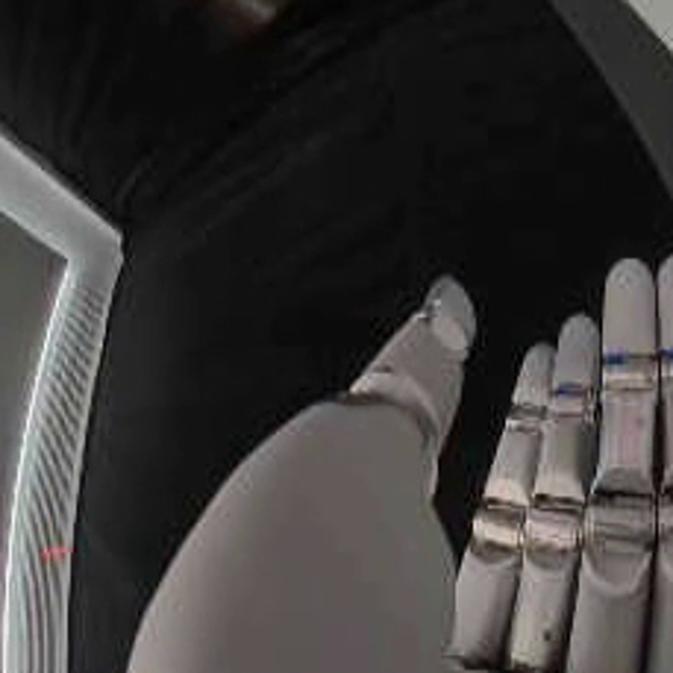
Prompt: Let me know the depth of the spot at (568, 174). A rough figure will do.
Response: 68cm

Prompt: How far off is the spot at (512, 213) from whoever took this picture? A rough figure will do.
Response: 72cm

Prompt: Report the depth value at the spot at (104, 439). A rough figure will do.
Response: 141cm

